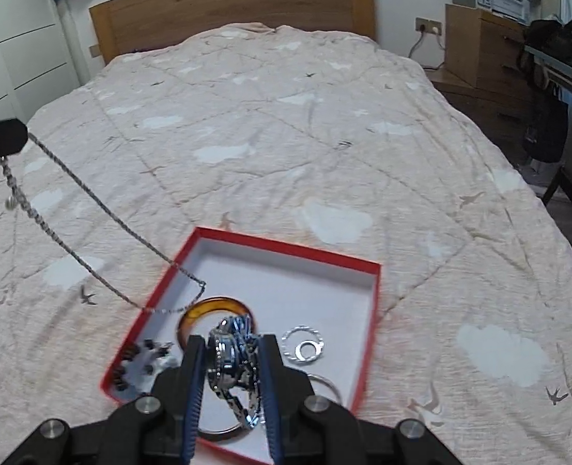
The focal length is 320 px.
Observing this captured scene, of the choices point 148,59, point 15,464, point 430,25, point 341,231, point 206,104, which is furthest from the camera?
point 430,25

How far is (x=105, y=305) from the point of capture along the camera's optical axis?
310 mm

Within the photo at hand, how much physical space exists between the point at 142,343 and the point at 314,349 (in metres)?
0.162

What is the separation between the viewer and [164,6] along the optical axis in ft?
4.352

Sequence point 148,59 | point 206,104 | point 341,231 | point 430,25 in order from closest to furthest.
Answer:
point 341,231 < point 206,104 < point 148,59 < point 430,25

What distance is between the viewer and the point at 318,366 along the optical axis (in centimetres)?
26.7

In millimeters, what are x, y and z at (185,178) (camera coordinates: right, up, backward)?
(-165, 91, -504)

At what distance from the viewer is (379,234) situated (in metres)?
0.382

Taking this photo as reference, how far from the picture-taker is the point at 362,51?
3.437ft

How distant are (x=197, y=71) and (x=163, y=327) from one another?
1.030 meters

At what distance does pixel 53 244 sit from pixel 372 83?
90.0cm

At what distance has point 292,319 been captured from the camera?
0.302 m

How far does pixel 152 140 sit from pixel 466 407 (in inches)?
27.92

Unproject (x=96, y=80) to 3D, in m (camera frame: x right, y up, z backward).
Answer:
(-0.845, 0.745, -1.170)

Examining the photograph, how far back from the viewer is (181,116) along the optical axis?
731 mm

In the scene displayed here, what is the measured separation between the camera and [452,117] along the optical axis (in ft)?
2.080

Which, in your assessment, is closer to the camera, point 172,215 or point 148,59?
point 172,215

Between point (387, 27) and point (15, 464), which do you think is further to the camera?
point (387, 27)

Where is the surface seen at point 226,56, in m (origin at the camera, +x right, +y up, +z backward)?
(-0.205, 0.702, -1.102)

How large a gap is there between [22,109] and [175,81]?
958 mm

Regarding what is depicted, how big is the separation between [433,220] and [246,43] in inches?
45.26

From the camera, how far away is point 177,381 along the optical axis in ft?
0.270

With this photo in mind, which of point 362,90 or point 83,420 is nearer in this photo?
point 83,420
